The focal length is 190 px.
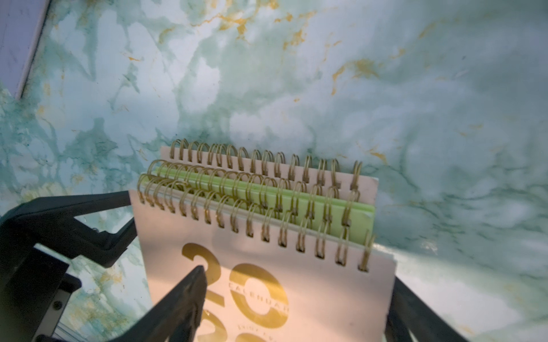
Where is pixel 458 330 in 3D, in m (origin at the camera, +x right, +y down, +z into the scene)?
(0.096, 0.085, 0.106)

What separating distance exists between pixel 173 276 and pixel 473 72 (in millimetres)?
187

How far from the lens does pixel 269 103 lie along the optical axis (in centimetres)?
11.8

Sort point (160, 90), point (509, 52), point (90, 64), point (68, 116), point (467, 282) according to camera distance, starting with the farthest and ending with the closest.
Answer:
point (68, 116)
point (90, 64)
point (160, 90)
point (467, 282)
point (509, 52)

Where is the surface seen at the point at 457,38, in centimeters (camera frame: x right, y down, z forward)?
(7.4, -5.2, 8.2)

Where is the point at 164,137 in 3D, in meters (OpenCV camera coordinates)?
(-0.099, -0.023, 0.157)

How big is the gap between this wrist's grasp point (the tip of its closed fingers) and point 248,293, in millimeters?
23

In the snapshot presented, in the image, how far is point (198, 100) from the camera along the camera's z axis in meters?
0.136

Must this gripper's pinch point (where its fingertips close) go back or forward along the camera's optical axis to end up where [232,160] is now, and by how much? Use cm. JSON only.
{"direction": "forward", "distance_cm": 2.4}

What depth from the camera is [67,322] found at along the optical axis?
0.342 metres

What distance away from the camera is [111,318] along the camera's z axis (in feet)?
0.893

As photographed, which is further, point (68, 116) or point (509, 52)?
point (68, 116)

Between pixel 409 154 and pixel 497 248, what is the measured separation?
0.059 metres

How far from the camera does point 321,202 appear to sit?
0.090 m

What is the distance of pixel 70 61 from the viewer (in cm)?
17.9

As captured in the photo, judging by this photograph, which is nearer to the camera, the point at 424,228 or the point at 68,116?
the point at 424,228

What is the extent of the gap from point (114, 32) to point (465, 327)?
30.1 centimetres

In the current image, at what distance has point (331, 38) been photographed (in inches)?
3.90

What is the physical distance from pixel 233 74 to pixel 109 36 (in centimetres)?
12.3

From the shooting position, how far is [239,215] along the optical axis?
0.093 m

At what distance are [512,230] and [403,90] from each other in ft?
0.259

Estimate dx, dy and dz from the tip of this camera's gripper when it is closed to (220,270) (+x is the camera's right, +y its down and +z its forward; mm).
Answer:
(-35, 1, 8)

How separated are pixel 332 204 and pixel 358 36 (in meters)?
0.078

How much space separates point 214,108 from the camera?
5.23 inches

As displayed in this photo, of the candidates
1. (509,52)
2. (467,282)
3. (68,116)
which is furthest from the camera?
(68,116)

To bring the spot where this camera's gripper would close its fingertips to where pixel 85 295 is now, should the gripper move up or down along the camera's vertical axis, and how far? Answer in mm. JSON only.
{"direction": "down", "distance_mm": 128}

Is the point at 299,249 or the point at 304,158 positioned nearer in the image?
the point at 299,249
